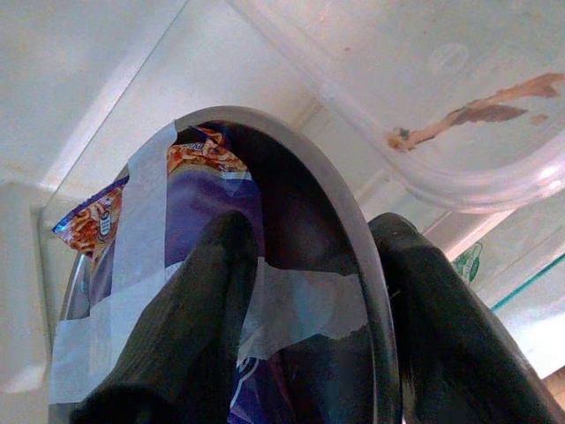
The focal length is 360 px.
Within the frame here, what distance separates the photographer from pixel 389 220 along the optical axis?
0.093 m

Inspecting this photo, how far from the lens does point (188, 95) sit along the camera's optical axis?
27.7cm

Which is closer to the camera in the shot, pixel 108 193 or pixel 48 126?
pixel 108 193

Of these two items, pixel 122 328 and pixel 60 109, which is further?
pixel 60 109

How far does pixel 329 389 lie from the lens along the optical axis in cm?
8.7

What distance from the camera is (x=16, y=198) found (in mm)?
261

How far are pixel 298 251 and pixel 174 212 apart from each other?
0.046 m

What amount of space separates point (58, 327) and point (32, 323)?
3.50 inches

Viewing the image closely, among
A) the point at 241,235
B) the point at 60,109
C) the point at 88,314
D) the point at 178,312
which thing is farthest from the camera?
the point at 60,109

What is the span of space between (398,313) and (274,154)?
0.057 m

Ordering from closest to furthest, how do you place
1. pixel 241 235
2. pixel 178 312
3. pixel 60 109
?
pixel 178 312, pixel 241 235, pixel 60 109

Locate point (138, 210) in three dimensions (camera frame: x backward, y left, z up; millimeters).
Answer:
(-130, 53, -1)

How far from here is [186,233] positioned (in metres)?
0.112

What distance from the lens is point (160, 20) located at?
0.228 meters

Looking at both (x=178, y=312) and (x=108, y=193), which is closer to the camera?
(x=178, y=312)

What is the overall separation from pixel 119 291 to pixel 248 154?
2.59 inches

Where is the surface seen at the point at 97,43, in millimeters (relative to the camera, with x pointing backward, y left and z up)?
(-219, 115, 102)

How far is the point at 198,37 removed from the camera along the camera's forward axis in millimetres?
247

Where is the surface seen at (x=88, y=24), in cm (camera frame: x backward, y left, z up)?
(-20.9, 11.5, 10.8)

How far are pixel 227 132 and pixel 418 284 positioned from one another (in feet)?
0.273

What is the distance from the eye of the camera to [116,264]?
130 millimetres

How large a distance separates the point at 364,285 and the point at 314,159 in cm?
3.7

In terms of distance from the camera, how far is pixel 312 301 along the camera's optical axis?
0.308 ft
